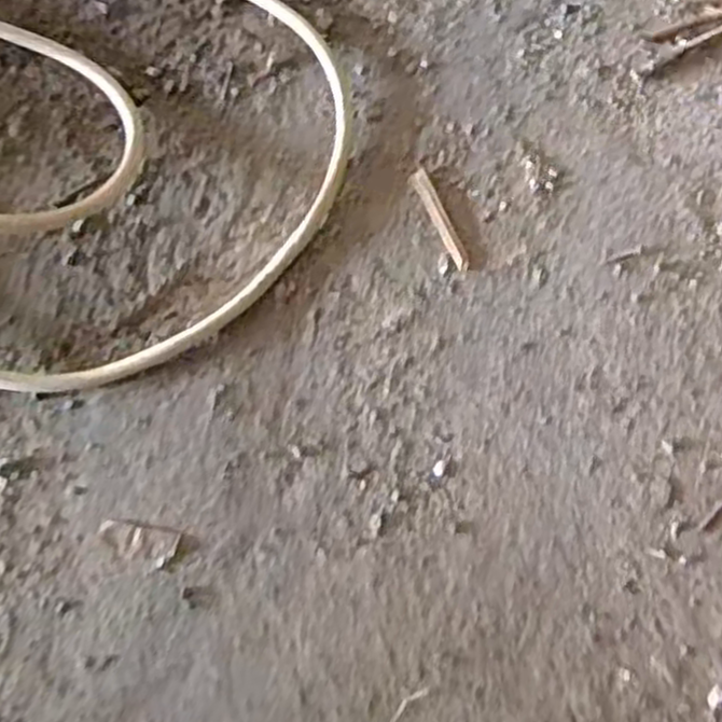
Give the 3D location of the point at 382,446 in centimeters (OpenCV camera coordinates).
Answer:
(1.4, 4.0, 45.1)

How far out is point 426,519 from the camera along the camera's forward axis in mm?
439

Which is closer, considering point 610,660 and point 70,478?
point 610,660

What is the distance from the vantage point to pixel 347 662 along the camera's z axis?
429mm

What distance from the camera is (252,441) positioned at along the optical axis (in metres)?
0.46

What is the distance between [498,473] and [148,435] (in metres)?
0.18

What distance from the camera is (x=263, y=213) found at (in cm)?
48.2

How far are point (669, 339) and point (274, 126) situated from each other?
10.11 inches

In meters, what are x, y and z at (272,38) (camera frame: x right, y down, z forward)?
(-0.053, -0.196, 0.495)

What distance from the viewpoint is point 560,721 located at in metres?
0.41

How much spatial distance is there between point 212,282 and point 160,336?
0.04 metres

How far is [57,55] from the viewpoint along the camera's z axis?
50.7 cm

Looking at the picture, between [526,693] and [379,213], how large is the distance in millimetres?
249

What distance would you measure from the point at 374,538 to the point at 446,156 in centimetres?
20.6

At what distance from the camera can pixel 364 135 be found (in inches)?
18.84

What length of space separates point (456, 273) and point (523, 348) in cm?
5.6

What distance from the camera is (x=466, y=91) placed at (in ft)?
1.55

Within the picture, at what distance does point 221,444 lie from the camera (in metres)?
0.46

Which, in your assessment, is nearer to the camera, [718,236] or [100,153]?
[718,236]

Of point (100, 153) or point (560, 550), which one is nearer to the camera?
point (560, 550)

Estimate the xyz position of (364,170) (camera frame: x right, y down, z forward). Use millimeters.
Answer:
(3, -111, 475)
